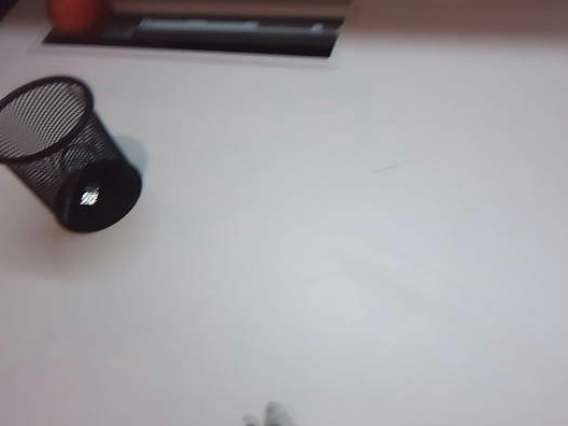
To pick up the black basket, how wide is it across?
A gripper closing on the black basket needs an opening of about 7.5 cm.
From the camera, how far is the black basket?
From the lens, the black basket is about 41.6 cm away.
